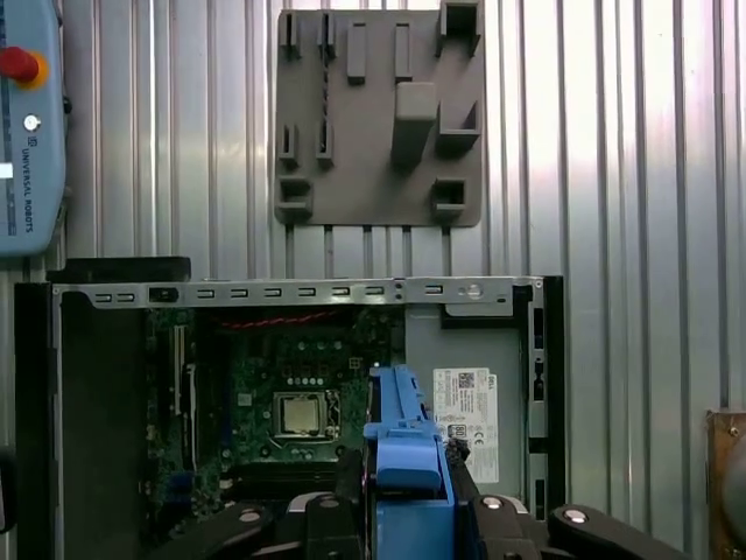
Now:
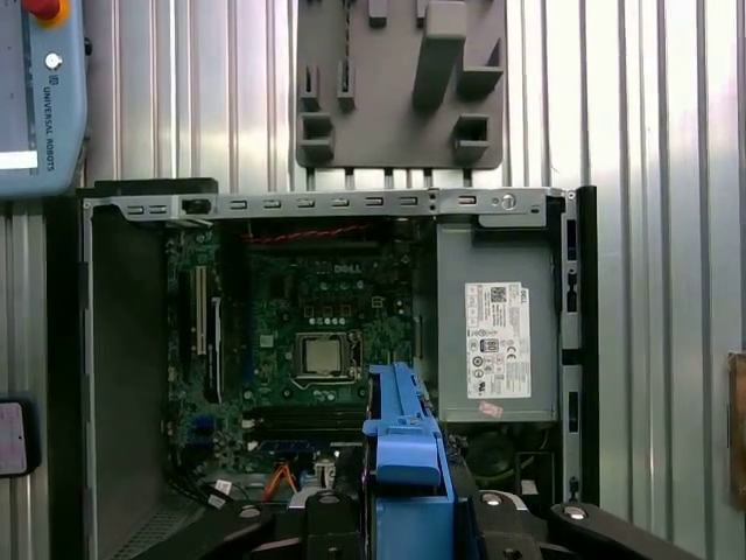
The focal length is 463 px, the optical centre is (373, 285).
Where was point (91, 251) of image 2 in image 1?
[60, 336]
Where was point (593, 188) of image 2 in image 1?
[560, 278]
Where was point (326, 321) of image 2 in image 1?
[304, 381]
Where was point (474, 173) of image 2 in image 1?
[453, 230]
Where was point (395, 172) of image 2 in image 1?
[374, 229]
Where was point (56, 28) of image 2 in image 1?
[35, 90]
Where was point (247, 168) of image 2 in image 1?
[227, 224]
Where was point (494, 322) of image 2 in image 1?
[462, 408]
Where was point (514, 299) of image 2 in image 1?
[482, 384]
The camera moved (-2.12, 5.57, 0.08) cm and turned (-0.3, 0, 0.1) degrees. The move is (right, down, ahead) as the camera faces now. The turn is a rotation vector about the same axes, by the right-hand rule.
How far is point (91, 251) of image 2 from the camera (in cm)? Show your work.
Same point in image 1: (60, 336)
Lens distortion: small
Corrected for the turn = (60, 336) rotated by (0.3, 0, -0.1) degrees = (60, 334)
Disparity in y = 334 − 251 = 83 px
Pixels from centre = 334 − 285 = 49 px
Depth = (focal length × move down − pixels from centre × move ahead) ÷ disparity = (463 × 5.57 − 49 × 0.08) ÷ 83 = (2578.91 − 3.92) ÷ 83 = 2574.99 ÷ 83 = 31.0 cm
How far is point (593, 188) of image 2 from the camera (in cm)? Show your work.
Same point in image 1: (560, 278)
Lens distortion: small
Corrected for the turn = (560, 278) rotated by (0.3, 0, -0.1) degrees = (560, 275)
Disparity in y = 275 − 188 = 87 px
Pixels from centre = 275 − 285 = -10 px
Depth = (focal length × move down − pixels from centre × move ahead) ÷ disparity = (463 × 5.57 − (-10) × 0.08) ÷ 87 = (2578.91 − (-0.8)) ÷ 87 = 2579.71 ÷ 87 = 29.7 cm
